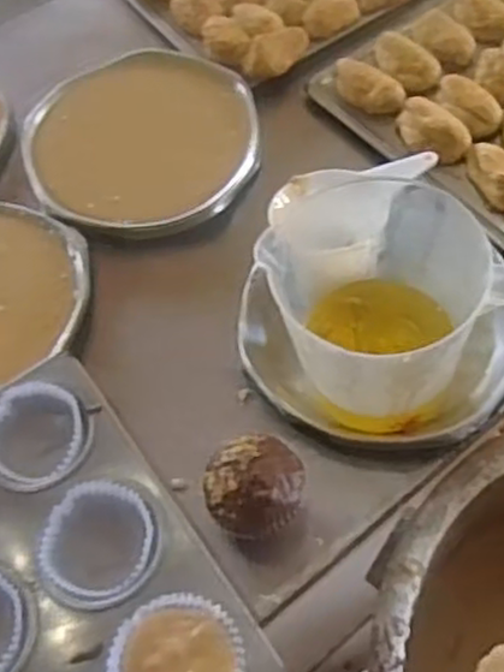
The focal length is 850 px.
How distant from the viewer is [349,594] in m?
0.746

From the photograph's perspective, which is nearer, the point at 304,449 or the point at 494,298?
the point at 494,298

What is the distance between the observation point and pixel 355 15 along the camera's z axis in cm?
78.4

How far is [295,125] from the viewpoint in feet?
2.465

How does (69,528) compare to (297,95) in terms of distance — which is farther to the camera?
(297,95)

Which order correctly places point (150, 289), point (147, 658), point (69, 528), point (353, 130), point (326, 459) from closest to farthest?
1. point (147, 658)
2. point (69, 528)
3. point (326, 459)
4. point (150, 289)
5. point (353, 130)

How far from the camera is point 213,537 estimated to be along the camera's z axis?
0.565 meters

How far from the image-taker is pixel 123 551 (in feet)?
1.754

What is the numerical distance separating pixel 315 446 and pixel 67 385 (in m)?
0.172

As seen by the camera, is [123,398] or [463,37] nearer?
[123,398]

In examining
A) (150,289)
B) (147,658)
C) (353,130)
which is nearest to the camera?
(147,658)

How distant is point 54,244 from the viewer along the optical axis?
2.182 feet

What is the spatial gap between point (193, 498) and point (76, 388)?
10.4cm

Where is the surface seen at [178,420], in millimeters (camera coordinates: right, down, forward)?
(-51, 57, 613)

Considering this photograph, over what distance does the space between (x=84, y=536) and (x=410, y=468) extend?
0.212m

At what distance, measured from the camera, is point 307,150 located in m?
0.732

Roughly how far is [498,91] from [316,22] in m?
0.185

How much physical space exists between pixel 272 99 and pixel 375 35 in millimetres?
118

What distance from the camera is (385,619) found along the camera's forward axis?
0.558 m

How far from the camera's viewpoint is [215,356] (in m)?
0.628

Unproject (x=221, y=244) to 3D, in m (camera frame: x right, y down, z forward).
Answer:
(-0.024, -0.074, 0.675)

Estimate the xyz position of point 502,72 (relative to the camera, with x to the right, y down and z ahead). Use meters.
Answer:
(0.221, -0.232, 0.719)

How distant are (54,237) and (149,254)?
7.5 cm
